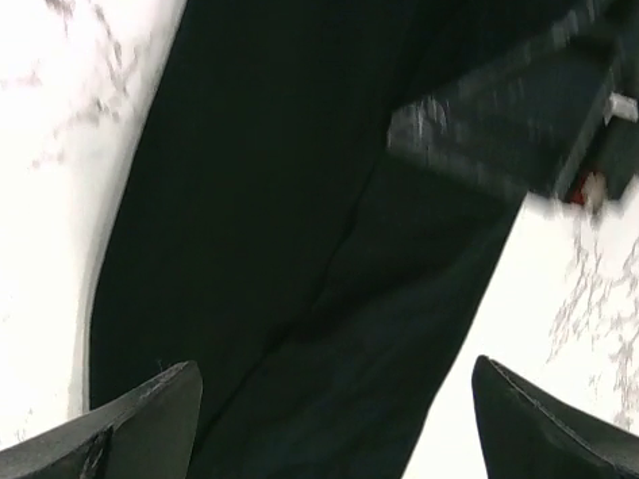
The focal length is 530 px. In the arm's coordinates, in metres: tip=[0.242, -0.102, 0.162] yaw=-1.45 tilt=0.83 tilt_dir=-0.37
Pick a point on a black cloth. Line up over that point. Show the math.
Black cloth: pixel (285, 257)
Spot straight below the gripper: (208, 297)
Error right in the image ≈ 0.045 m
Error up in the image ≈ 0.019 m
Image right, in the arm's axes = (cos(yaw), sin(yaw)) = (cos(-1.45), sin(-1.45)) = (0.121, -0.993)
Image up, in the arm's axes = (-sin(yaw), cos(yaw)) = (0.993, 0.121)
Move = error right × image right + error up × image up = 0.045 × (0.121, -0.993) + 0.019 × (0.993, 0.121) = (0.024, -0.042) m
New position = tip + move = (0.242, -0.102) + (0.024, -0.042) = (0.266, -0.144) m
Length of the move = √(0.024² + (-0.042)²) = 0.048 m
Lined up before moving (within 0.02 m)? 0.048 ≥ 0.02, so no
